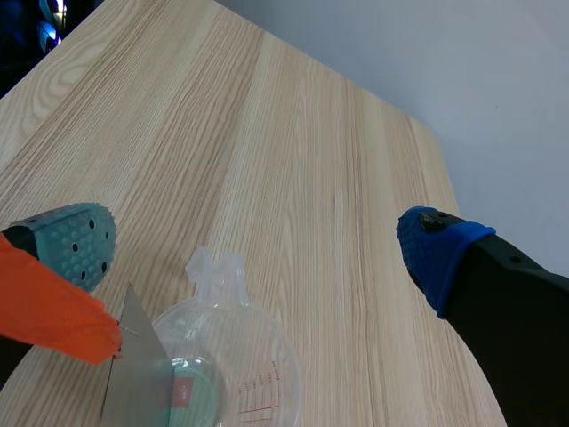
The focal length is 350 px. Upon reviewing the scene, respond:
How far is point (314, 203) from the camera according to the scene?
42.3 centimetres

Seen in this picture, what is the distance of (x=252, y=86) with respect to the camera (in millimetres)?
490

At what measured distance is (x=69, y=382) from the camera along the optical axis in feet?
0.71

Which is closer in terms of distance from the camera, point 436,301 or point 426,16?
point 436,301

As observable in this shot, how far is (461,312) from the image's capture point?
8.7 cm

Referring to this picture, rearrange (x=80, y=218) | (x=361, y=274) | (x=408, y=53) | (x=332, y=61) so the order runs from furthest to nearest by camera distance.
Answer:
1. (x=332, y=61)
2. (x=408, y=53)
3. (x=361, y=274)
4. (x=80, y=218)

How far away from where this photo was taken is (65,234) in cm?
8.7

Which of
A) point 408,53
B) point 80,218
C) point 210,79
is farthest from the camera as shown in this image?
point 408,53

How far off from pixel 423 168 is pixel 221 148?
1.264ft

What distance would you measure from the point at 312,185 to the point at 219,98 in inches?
6.36

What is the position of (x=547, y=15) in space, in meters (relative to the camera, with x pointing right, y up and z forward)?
(0.407, 0.310, 0.543)

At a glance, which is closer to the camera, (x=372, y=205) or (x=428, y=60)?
(x=372, y=205)

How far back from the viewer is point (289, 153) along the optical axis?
1.481 ft

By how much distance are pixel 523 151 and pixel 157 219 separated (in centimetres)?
66.1

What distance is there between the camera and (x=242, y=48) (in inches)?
20.90

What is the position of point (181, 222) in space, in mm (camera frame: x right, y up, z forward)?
(-99, -10, 318)

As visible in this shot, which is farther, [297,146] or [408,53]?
[408,53]

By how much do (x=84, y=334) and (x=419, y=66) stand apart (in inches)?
29.36

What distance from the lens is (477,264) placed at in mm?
81

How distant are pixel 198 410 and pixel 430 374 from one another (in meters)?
0.25

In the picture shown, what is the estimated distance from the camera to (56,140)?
0.983ft

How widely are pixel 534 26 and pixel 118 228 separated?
680mm

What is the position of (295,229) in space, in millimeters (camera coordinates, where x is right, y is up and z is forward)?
(6, -20, 384)
